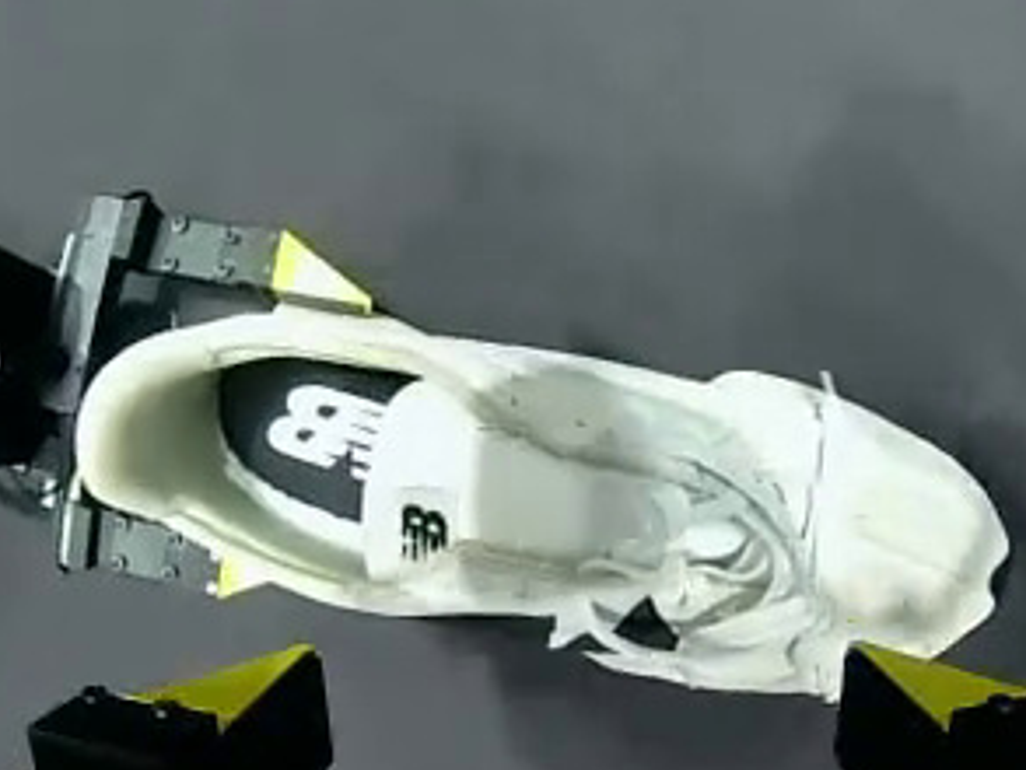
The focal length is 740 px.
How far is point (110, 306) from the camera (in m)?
0.216
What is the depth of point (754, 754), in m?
0.267
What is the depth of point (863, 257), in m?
0.268
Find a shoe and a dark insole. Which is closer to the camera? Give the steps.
Shoe: at (569, 495), depth: about 18.3 cm
Dark insole: at (316, 421), depth: about 23.1 cm
Depths: 18.3 < 23.1
Closer: shoe
